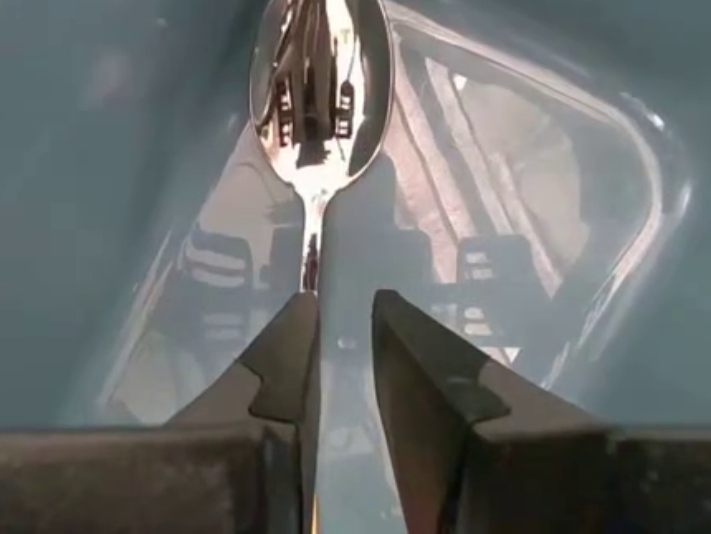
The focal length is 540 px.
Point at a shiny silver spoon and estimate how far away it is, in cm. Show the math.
Pixel: (323, 70)
Opposite edges: (253, 123), (386, 123)
Size in the image = 386 - 253 = 133 px
True size ≈ 3.1 cm
Depth = focal length · true size / size in the image = 540 · 3.1 / 133 = 12.6 cm
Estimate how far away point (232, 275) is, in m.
0.15
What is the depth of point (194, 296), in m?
0.15
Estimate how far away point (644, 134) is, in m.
0.14
